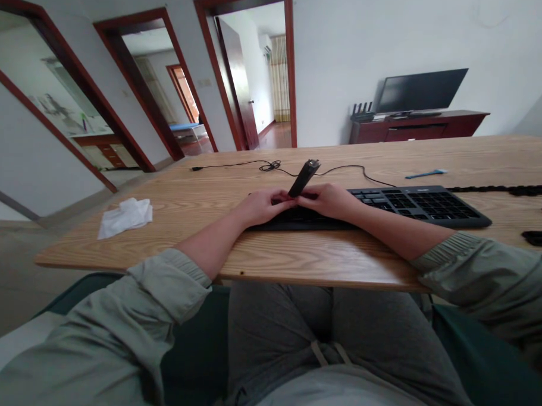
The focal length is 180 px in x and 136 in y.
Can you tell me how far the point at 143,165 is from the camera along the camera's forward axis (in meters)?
2.594

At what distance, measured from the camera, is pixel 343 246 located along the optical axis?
11.76 inches

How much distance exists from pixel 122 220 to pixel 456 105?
2.907 m

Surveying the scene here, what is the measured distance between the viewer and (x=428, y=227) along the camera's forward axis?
24.0cm

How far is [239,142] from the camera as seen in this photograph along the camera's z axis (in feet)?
8.670

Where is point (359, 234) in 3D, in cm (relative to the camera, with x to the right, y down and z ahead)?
(15.1, 7.1, 31.6)

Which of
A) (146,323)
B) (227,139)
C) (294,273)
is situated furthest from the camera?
(227,139)

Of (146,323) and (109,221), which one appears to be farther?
(109,221)

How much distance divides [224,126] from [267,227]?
256.9cm

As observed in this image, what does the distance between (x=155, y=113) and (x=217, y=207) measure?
3211 millimetres

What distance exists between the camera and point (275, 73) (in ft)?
15.757

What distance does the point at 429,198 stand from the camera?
0.368m

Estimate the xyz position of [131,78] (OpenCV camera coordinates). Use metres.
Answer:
(-1.612, -1.899, 2.086)

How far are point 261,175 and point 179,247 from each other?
39.7cm

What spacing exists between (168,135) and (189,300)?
10.450ft

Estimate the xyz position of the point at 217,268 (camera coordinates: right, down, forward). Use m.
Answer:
(-0.077, 0.126, 0.264)

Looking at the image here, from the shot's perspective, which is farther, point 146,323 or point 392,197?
point 392,197

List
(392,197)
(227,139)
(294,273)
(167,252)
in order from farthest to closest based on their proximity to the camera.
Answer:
(227,139)
(392,197)
(294,273)
(167,252)

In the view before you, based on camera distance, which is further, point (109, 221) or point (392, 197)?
point (109, 221)

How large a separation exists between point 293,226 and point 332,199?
9.7cm

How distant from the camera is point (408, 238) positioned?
242mm

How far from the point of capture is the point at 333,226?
33.6 centimetres

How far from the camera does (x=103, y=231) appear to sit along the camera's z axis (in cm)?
40.0
